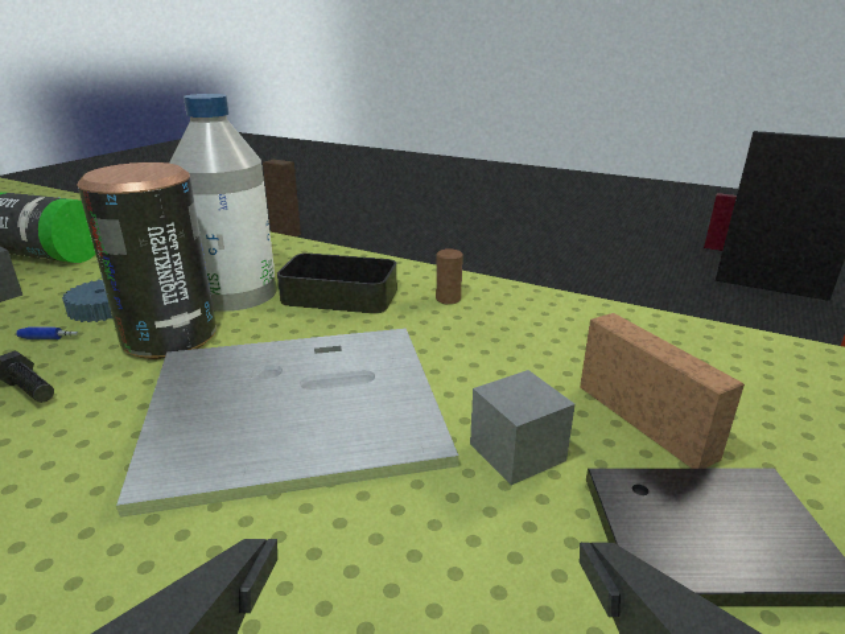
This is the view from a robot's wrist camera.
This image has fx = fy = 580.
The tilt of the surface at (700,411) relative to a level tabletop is 90 degrees.
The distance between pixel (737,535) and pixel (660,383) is 0.08 meters.
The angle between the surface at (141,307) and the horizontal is 90 degrees.
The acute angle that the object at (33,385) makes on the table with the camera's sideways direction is 38 degrees.
